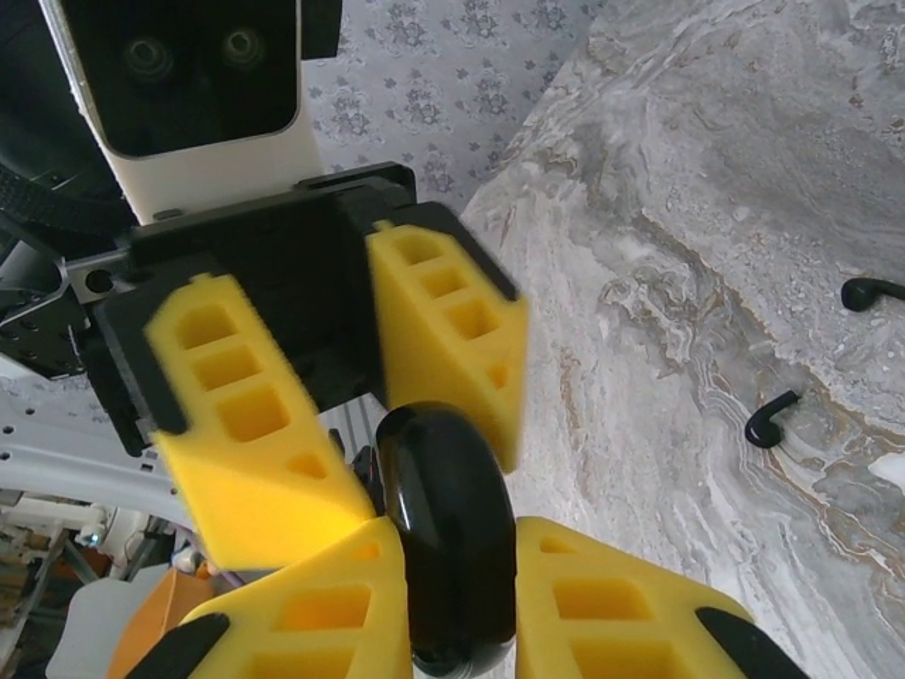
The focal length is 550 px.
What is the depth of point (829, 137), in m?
0.32
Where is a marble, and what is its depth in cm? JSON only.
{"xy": [683, 205], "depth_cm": 39.0}
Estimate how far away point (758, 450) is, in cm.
27.9
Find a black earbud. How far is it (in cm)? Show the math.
Position in the image: (761, 432)
Opposite edges: (757, 446), (777, 398)
Size in the image = √((777 - 757)² + (446 - 398)²) = 52 px
Physical size ≈ 2.6 cm
Depth = focal length · physical size / size in the image = 550 · 2.6 / 52 = 27.5 cm
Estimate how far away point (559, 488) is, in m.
0.37
